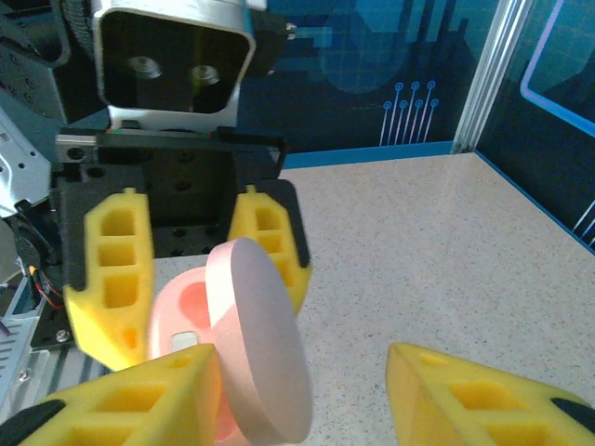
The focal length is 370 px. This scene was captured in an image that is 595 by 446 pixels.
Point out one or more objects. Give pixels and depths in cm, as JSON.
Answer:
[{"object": "lid", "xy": [264, 344], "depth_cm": 9.3}]

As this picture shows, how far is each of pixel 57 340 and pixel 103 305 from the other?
15.24 inches

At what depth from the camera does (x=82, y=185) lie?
126 millimetres

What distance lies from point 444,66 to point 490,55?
91 mm

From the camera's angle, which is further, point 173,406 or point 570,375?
point 570,375

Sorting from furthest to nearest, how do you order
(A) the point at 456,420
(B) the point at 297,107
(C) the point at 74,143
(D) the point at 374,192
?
(B) the point at 297,107 → (D) the point at 374,192 → (C) the point at 74,143 → (A) the point at 456,420

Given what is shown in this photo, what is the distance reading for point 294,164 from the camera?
76.8 cm

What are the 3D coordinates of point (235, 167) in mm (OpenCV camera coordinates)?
(-27, -26, 157)

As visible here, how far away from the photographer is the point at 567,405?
0.198ft

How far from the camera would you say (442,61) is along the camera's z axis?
74.3 centimetres

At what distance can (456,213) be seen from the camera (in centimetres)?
64.3

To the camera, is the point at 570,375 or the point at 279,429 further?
the point at 570,375

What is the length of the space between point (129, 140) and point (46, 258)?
0.338m

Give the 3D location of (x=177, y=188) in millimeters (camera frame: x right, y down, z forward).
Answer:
(-54, -17, 161)

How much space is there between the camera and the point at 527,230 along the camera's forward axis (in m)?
0.613

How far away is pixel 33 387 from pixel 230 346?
0.422 m

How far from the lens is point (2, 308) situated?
45.8 cm

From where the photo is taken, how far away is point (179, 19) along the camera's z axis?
10.6 cm
